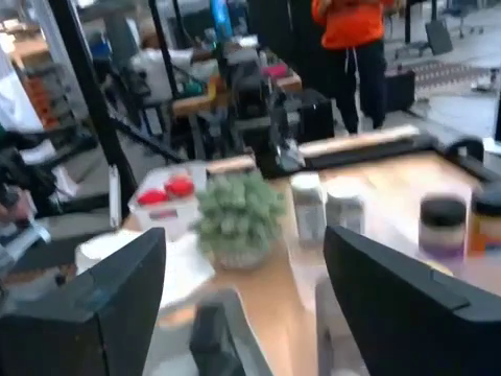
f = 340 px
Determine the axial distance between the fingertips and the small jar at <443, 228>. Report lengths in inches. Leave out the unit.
9.7
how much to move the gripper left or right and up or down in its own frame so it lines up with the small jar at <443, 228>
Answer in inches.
10.1 to the right, then 4.8 down
